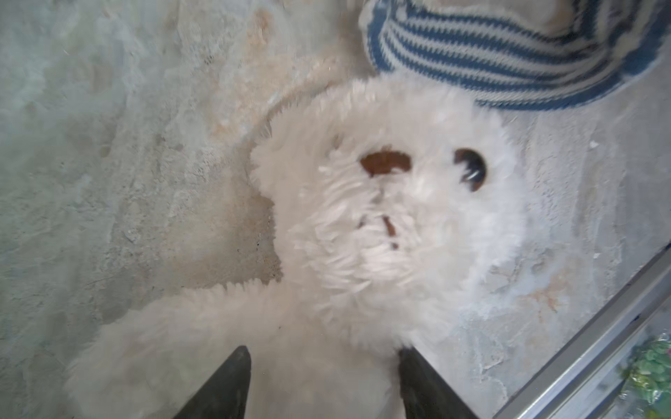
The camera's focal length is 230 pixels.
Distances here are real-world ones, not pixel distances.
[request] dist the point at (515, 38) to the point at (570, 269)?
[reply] Looks like 16.8 cm.
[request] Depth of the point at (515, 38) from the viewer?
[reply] Close to 16.0 cm.
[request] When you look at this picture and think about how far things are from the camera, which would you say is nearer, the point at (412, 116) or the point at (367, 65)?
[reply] The point at (412, 116) is nearer.
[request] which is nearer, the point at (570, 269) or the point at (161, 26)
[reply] Pretty sure it's the point at (161, 26).
